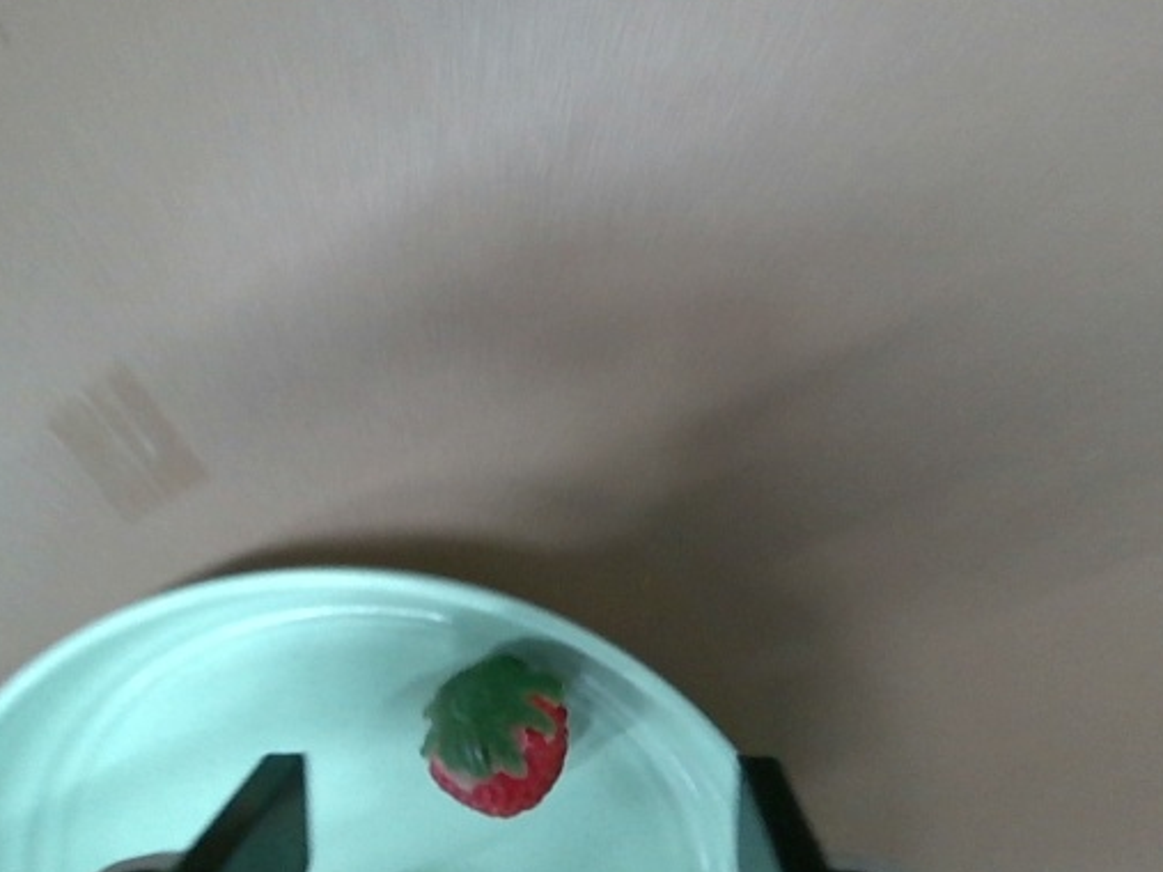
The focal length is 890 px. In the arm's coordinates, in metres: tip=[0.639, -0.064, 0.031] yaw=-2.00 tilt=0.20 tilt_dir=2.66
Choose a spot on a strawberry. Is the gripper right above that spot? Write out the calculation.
Strawberry: pixel (496, 717)
Spot straight below the gripper: (527, 745)
Error right in the image: about -0.006 m
Error up in the image: about 0.004 m
Image right, in the arm's axes = (cos(yaw), sin(yaw)) = (cos(-2.00), sin(-2.00)) = (-0.416, -0.909)
Image up, in the arm's axes = (-sin(yaw), cos(yaw)) = (0.909, -0.416)
Move = error right * image right + error up * image up = -0.006 * (-0.416, -0.909) + 0.004 * (0.909, -0.416) = (0.006, 0.004) m
New position = tip + move = (0.639, -0.064) + (0.006, 0.004) = (0.645, -0.060) m
Distance to move = sqrt(0.006^2 + 0.004^2) = 0.007 m
Lined up (within 0.02 m)? 0.007 < 0.02, so yes
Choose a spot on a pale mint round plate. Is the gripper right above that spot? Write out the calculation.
Pale mint round plate: pixel (99, 763)
Spot straight below the gripper: (527, 745)
Error right in the image: about -0.098 m
Error up in the image: about -0.016 m
Image right, in the arm's axes = (cos(yaw), sin(yaw)) = (cos(-2.00), sin(-2.00)) = (-0.416, -0.909)
Image up, in the arm's axes = (-sin(yaw), cos(yaw)) = (0.909, -0.416)
Move = error right * image right + error up * image up = -0.098 * (-0.416, -0.909) + (-0.016) * (0.909, -0.416) = (0.026, 0.096) m
New position = tip + move = (0.639, -0.064) + (0.026, 0.096) = (0.665, 0.032) m
Distance to move = sqrt(0.026^2 + 0.096^2) = 0.099 m
Lined up (within 0.02 m)? 0.099 >= 0.02, so no
